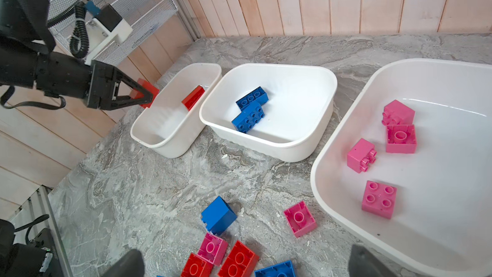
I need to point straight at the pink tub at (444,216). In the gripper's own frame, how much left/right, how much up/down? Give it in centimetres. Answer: right by 22.9 / down by 8.9
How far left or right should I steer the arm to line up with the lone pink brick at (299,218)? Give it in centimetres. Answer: right by 8.1
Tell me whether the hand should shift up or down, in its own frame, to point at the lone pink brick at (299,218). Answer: down
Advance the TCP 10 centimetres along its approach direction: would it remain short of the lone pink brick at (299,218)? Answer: Yes
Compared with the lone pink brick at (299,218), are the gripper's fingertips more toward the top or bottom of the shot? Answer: Bottom
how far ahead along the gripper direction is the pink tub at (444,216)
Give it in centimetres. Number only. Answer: 10.9
